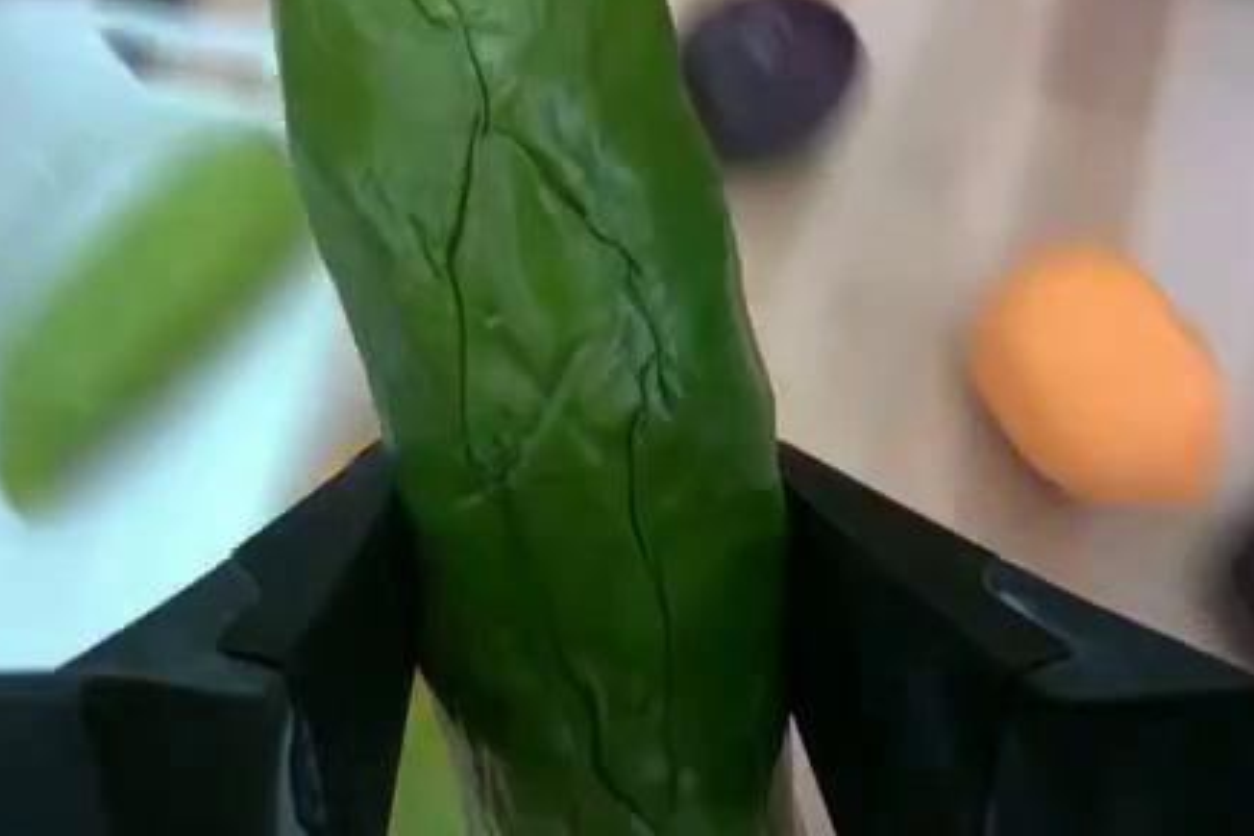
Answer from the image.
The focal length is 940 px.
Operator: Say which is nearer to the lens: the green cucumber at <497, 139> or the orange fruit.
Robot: green cucumber
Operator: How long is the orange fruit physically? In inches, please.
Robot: 3.1
